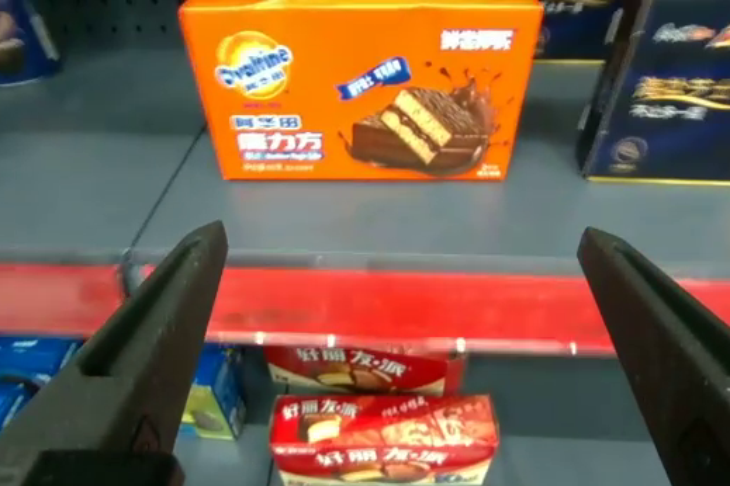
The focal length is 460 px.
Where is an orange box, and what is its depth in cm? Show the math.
Location: (360, 86)
Endpoints: (199, 89), (525, 89)
Span in the image = 525 − 199 = 326 px
Actual span ≈ 17.3 cm
Distance from the camera = focal length × actual span ÷ span in the image = 460 × 17.3 ÷ 326 = 24.4 cm
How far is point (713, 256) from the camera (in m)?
0.233
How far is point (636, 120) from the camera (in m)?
0.254
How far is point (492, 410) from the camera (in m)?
0.493
